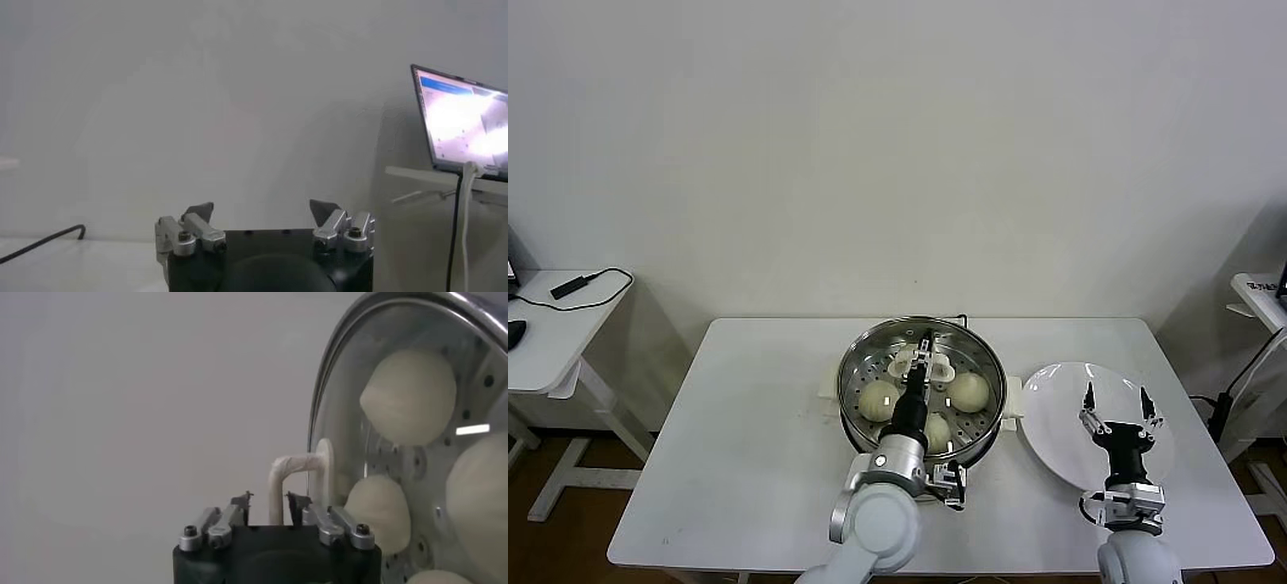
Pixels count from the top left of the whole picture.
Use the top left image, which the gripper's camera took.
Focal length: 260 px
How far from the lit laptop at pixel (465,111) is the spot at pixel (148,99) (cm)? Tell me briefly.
It's about 70.7 cm.
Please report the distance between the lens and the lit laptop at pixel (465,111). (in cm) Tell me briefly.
It's 61.0 cm away.
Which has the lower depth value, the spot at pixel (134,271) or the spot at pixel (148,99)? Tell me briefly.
the spot at pixel (134,271)
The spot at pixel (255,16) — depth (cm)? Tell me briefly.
55.8 cm from the camera.
